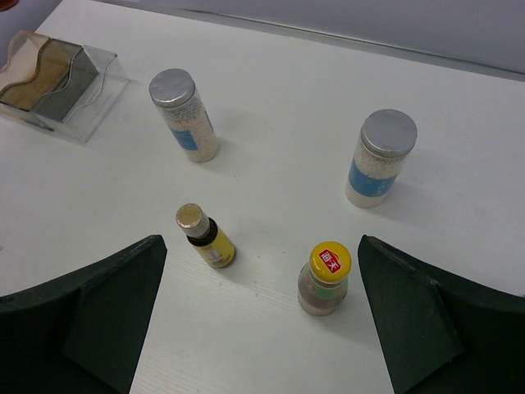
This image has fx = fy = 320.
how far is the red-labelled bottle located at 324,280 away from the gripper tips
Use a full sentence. From the fingertips, the distance to the red-labelled bottle located at 324,280 comes to 12.2 cm.
